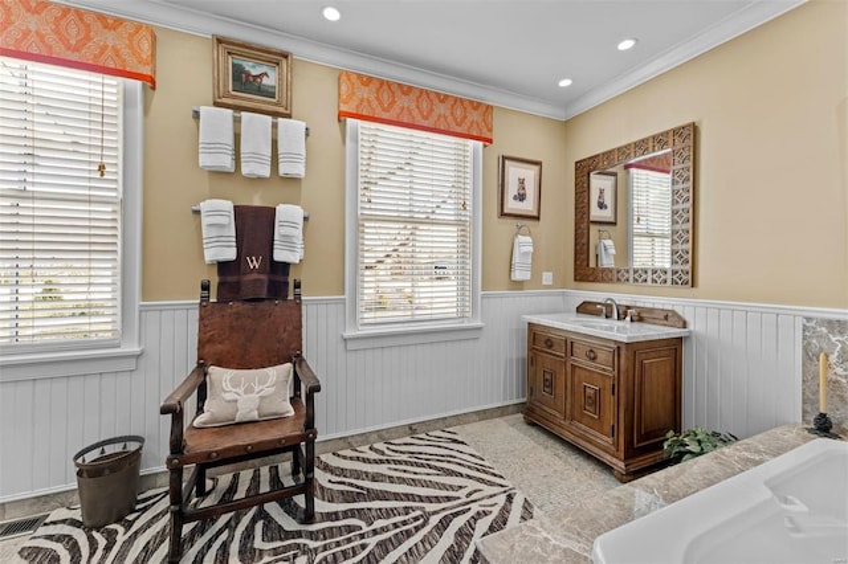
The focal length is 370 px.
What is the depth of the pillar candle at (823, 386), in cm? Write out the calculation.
Opposite edges: (823, 352), (823, 413)
Real size ≈ 29.3 cm
Apparent size = 413 − 352 = 61 px
Depth = focal length × real size ÷ apparent size = 370 × 29.3 ÷ 61 = 177.7 cm
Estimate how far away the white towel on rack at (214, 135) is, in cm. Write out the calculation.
Opposite edges: (216, 107), (216, 171)
Real size ≈ 38.8 cm
Apparent size = 171 − 107 = 64 px
Depth = focal length × real size ÷ apparent size = 370 × 38.8 ÷ 64 = 224.3 cm
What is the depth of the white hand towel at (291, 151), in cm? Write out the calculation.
Opposite edges: (292, 119), (290, 178)
Real size ≈ 38.4 cm
Apparent size = √((292 − 290)² + (178 − 119)²) = 59 px
Depth = focal length × real size ÷ apparent size = 370 × 38.4 ÷ 59 = 240.8 cm
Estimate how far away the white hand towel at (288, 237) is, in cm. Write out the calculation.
Opposite edges: (289, 204), (288, 263)
Real size ≈ 38.2 cm
Apparent size = √((289 − 288)² + (263 − 204)²) = 59 px
Depth = focal length × real size ÷ apparent size = 370 × 38.2 ÷ 59 = 239.6 cm
